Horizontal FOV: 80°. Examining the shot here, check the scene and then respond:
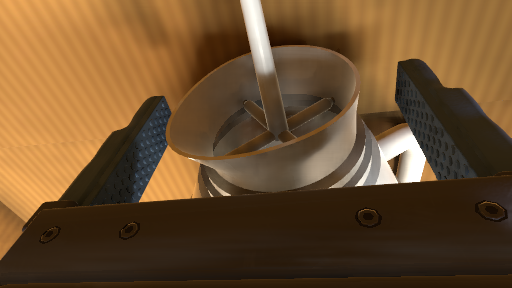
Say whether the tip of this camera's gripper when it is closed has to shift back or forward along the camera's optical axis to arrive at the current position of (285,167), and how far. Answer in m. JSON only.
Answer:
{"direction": "back", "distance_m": 0.040}

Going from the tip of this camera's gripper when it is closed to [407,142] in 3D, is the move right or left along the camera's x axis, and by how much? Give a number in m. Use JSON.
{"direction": "right", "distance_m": 0.090}

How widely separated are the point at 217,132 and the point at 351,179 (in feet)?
0.247

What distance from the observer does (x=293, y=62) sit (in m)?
0.156

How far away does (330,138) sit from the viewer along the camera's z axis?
109mm

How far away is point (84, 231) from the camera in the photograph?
0.230ft

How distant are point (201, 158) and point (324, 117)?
0.350 ft

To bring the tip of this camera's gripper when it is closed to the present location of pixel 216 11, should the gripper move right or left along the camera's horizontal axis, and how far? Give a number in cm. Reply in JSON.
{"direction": "left", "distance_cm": 3.2}

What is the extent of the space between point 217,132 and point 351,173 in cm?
7.5

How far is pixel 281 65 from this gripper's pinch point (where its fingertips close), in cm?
2.0

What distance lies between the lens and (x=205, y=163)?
0.366ft

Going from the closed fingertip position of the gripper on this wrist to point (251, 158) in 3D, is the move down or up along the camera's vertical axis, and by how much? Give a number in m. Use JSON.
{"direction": "down", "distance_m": 0.028}

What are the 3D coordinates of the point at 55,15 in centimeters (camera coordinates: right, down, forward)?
(-12.0, -7.7, 18.3)

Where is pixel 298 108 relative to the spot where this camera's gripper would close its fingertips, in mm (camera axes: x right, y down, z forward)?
(17, 1, 41)

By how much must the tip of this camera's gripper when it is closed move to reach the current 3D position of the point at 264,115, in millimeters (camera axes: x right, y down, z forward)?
(-5, 9, 1)

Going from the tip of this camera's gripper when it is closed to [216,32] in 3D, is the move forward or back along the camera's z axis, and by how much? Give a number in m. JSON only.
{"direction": "forward", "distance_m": 0.033}

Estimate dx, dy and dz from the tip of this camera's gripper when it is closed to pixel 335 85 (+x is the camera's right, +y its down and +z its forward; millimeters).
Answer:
(28, -5, -5)

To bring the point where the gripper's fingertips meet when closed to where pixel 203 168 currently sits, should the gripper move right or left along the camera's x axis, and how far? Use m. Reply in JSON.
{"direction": "left", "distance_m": 0.036}

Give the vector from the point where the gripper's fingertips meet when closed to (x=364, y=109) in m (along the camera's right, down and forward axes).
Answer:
(0.066, -0.001, 0.063)

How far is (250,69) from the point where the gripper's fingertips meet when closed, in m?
0.022
